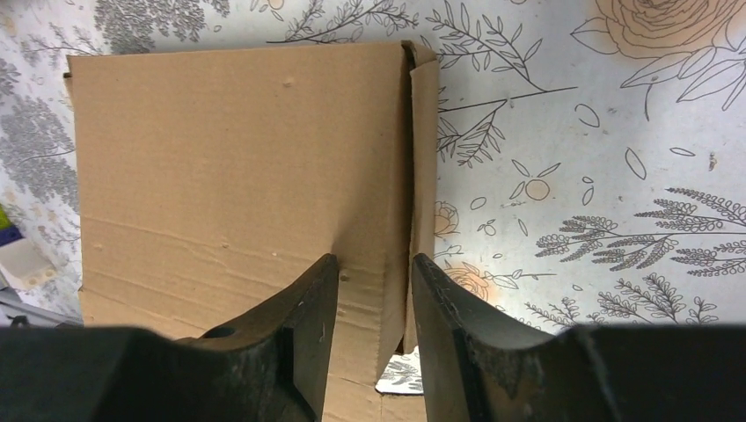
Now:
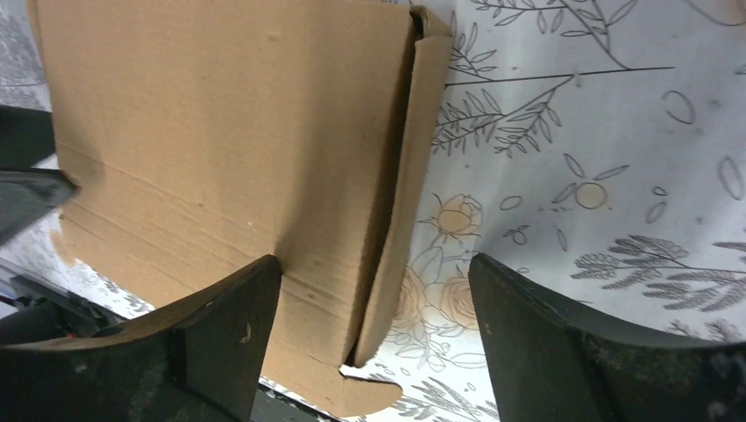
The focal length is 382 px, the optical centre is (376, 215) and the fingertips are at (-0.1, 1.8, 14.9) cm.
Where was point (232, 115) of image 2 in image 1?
[253, 156]
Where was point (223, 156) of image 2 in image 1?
[246, 194]
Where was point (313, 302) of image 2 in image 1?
[342, 320]
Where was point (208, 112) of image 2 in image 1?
[231, 158]
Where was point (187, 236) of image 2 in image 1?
[212, 281]
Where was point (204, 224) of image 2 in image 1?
[229, 265]
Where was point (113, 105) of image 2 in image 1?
[139, 169]
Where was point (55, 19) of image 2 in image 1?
[91, 105]
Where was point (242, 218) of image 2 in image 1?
[267, 250]
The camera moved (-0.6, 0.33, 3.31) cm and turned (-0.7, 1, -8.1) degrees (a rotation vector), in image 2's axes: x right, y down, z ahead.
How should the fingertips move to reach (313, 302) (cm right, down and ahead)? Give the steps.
Same point in image 1: (342, 320)
Lens distortion: small
Corrected for the turn = (342, 320) rotated by (0.7, -1, 8.1) degrees = (321, 309)
Parallax in x = 321 - 313 = 8 px, too small to triangulate
Depth by eye ≈ 14.9 cm
Right of the camera = (x - centre x) × depth / focal length = (313 - 376) × 14.9 / 382 = -2.5 cm
Down from the camera = (y - centre y) × depth / focal length = (302 - 215) × 14.9 / 382 = 3.4 cm
From the fingertips = (right, down, depth) - fingertips = (-2.5, 3.4, 14.9) - (-0.1, 1.8, 14.9) = (-2.4, 1.6, 0.0) cm
Between the fingers? maybe
